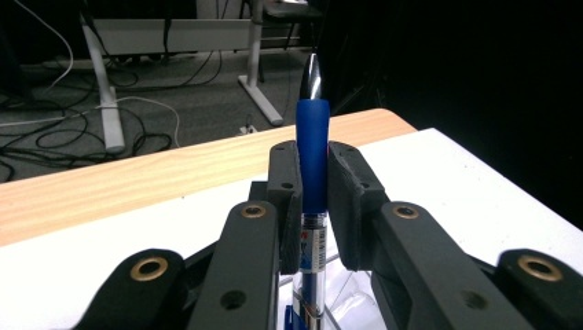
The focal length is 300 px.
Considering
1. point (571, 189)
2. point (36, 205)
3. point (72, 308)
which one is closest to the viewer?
point (72, 308)

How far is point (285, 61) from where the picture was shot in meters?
2.240

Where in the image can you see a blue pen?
(312,161)

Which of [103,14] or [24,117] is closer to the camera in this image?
[24,117]

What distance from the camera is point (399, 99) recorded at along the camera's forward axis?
3.987 feet

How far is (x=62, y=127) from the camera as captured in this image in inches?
51.27

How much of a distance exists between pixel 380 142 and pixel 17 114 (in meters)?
1.630

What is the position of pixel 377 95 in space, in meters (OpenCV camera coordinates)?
(0.376, -0.306, 1.307)

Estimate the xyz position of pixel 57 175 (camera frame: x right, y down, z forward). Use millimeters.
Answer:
(-246, 11, 310)

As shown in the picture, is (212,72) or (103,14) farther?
(212,72)

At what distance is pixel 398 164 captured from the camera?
387 millimetres

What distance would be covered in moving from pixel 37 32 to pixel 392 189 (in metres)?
1.938

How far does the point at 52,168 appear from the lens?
44.29 inches

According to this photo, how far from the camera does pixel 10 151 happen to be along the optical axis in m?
1.152

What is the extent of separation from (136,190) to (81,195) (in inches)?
1.96

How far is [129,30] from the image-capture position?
1.296m

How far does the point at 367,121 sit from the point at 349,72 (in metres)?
0.860

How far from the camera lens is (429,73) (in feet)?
3.485
